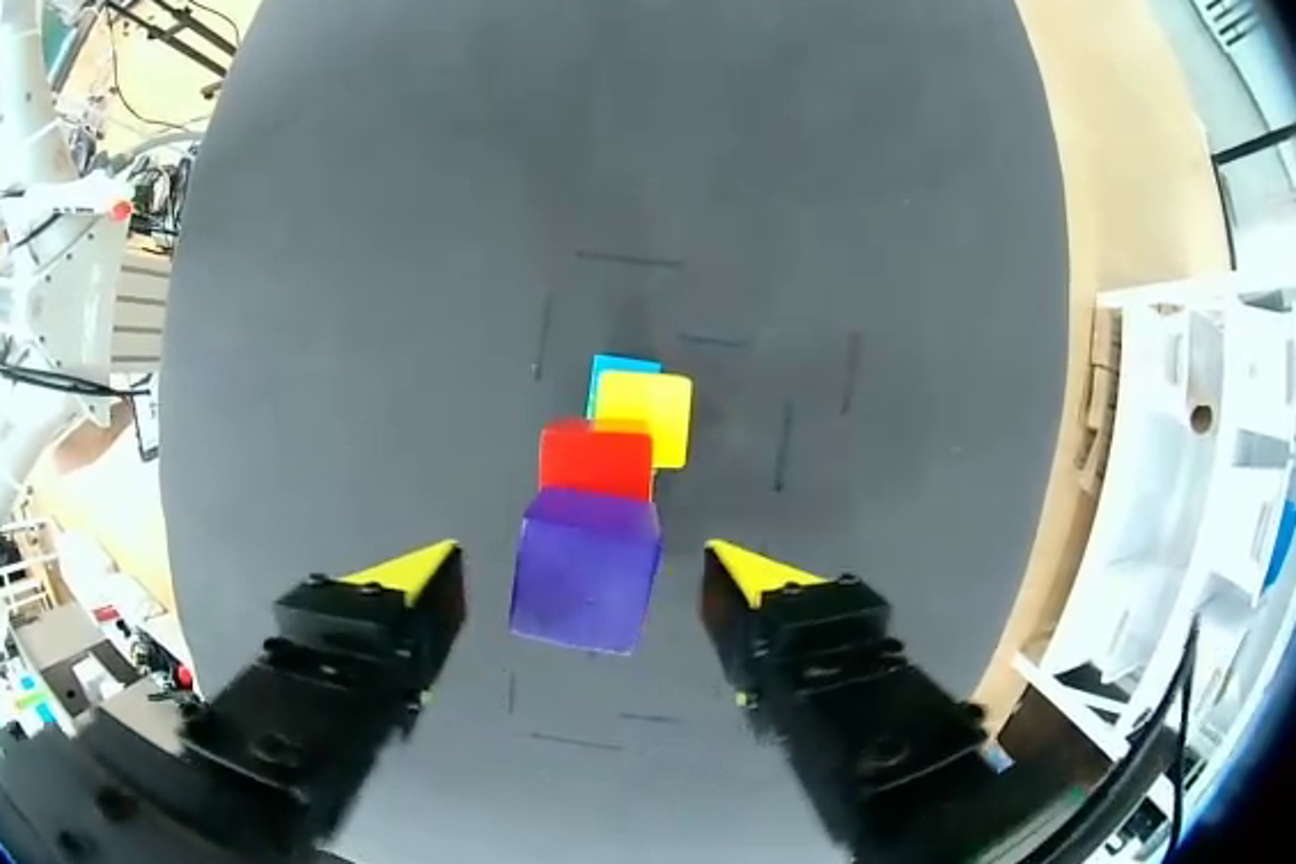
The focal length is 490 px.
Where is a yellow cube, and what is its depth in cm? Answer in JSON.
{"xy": [654, 402], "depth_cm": 15.6}
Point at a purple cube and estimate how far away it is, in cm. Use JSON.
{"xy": [588, 546], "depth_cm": 9.3}
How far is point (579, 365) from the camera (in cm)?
24.6
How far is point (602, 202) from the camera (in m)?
0.243
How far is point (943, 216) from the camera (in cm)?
22.0
